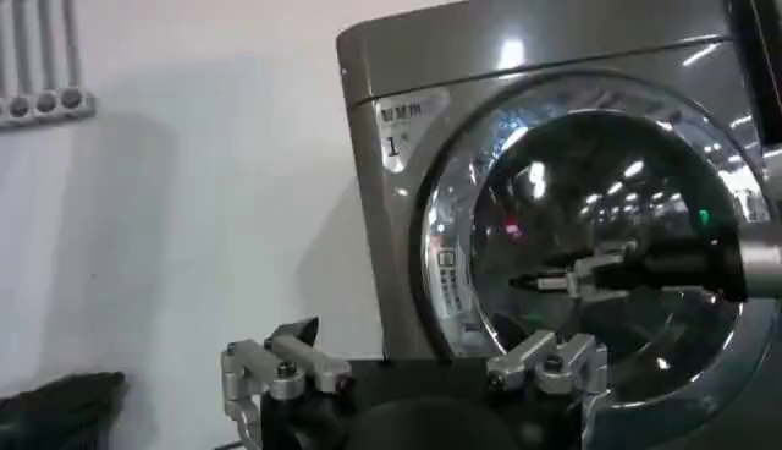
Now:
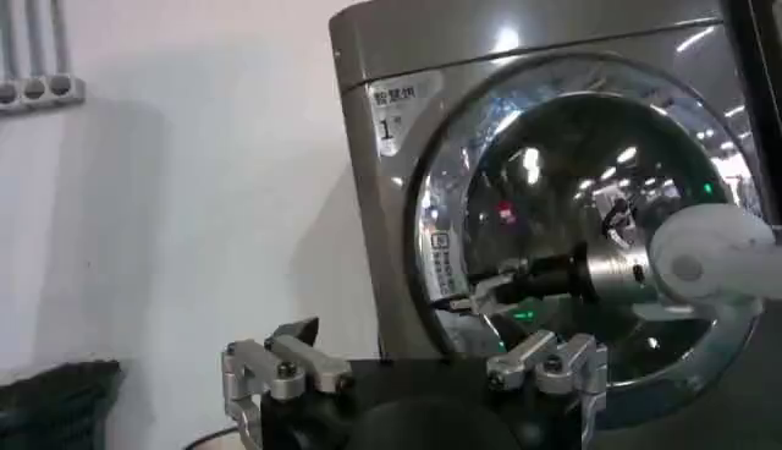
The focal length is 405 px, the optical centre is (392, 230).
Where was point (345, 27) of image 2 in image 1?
[352, 45]
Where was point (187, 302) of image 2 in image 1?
[192, 314]
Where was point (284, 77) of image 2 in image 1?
[290, 91]
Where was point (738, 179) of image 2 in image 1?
[747, 192]
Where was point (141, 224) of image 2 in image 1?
[147, 236]
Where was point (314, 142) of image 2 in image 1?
[320, 155]
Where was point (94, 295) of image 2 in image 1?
[100, 306]
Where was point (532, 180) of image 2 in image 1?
[538, 195]
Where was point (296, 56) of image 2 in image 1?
[302, 70]
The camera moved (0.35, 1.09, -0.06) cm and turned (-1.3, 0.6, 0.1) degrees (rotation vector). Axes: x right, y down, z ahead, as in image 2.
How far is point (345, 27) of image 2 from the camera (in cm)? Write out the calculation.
Match in image 1: (352, 45)
Lens distortion: small
Without the rotation = (352, 45) rotated by (1.3, -0.6, -0.1) degrees = (347, 34)
Parallax in y = 34 - 27 = 7 px, too small to triangulate
Depth by eye ≈ 70.8 cm
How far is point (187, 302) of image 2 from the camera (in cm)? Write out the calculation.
Match in image 1: (192, 314)
Lens distortion: small
Without the rotation = (192, 314) rotated by (1.3, -0.6, -0.1) degrees = (188, 305)
Parallax in y = 305 - 302 = 3 px, too small to triangulate
Depth by eye ≈ 141.0 cm
